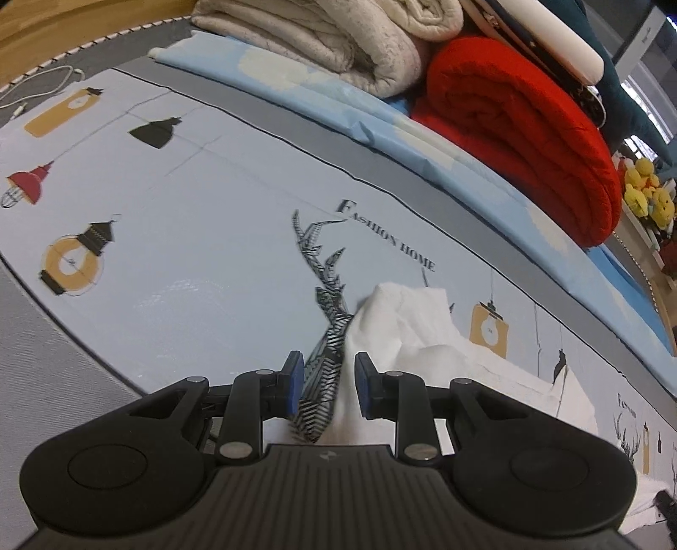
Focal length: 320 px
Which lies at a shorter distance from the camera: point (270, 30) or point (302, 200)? Of point (270, 30) and point (302, 200), the shallower in depth is point (302, 200).
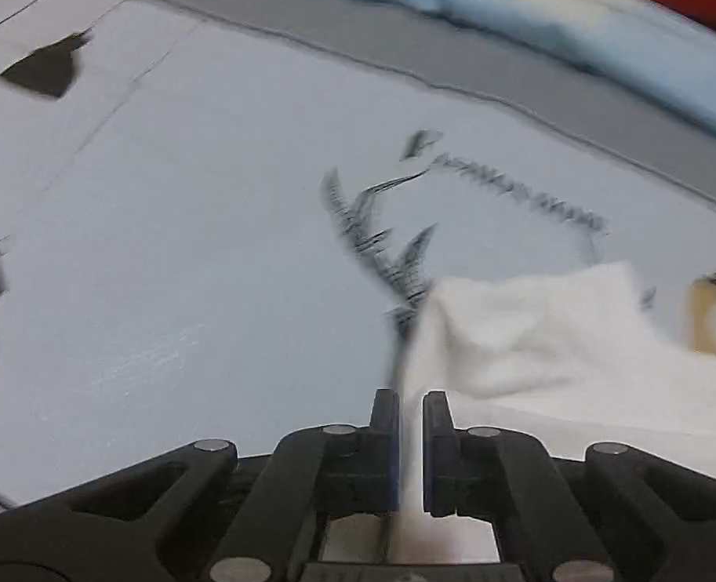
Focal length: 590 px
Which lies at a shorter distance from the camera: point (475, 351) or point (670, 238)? Of point (475, 351) and point (670, 238), the shallower in depth is point (475, 351).
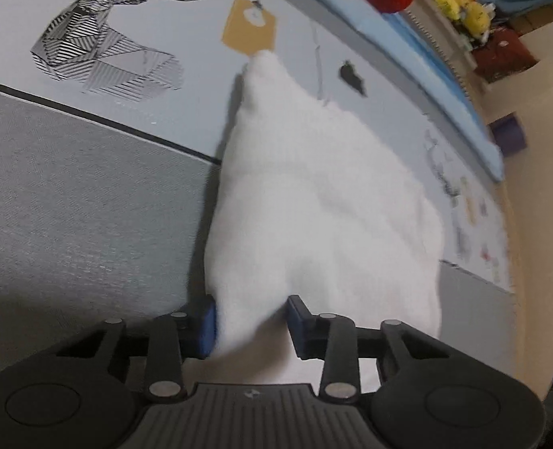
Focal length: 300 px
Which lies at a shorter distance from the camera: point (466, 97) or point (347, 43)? Of point (466, 97) and point (347, 43), the shallower in depth is point (347, 43).
